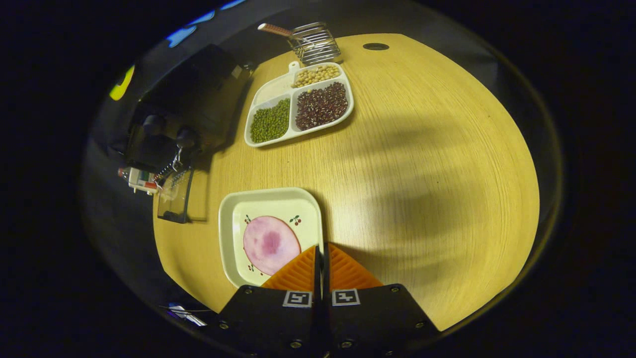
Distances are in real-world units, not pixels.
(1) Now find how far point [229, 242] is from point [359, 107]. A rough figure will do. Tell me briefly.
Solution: Straight-line distance, point [359, 107] to point [229, 242]: 27 cm.
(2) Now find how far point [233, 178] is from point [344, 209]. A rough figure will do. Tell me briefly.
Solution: Straight-line distance, point [344, 209] to point [233, 178]: 18 cm.
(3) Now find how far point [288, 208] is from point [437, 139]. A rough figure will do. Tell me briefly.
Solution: Straight-line distance, point [437, 139] to point [288, 208]: 18 cm.
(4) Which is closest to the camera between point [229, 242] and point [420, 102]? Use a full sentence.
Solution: Looking at point [229, 242] and point [420, 102], what sits nearer the lens is point [420, 102].
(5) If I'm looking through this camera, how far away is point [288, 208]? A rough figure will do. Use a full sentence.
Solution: The distance between the camera and point [288, 208] comes out to 17 cm.
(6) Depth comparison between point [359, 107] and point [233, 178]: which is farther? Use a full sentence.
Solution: Comparing how far point [359, 107] and point [233, 178] are from the camera, the farther is point [233, 178].
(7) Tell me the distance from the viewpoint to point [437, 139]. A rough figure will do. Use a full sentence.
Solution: The picture puts point [437, 139] at a depth of 13 cm.
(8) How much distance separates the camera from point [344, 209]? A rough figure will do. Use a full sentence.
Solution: In camera coordinates, point [344, 209] has a depth of 15 cm.
